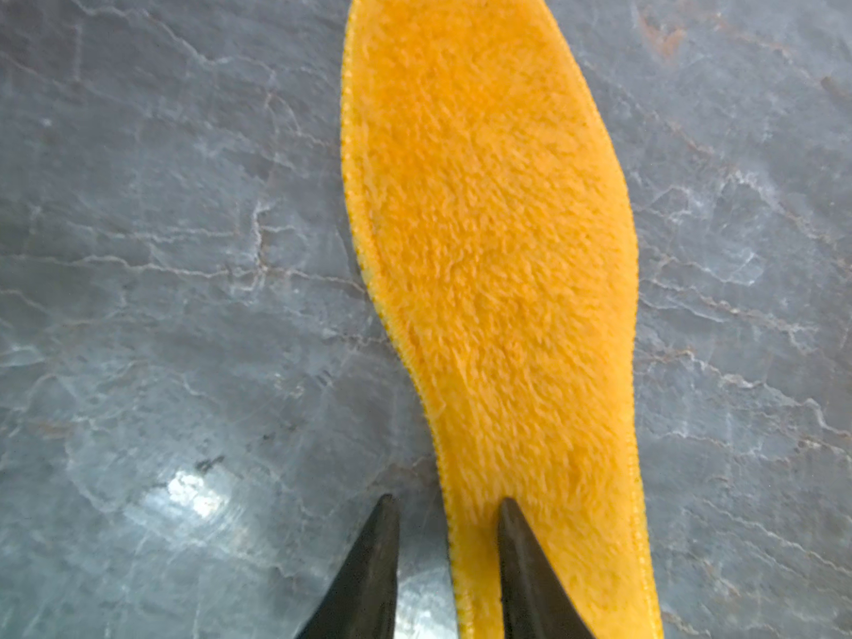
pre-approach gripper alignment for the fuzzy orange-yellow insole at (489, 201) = 1.1cm to the right; 7.1cm up.
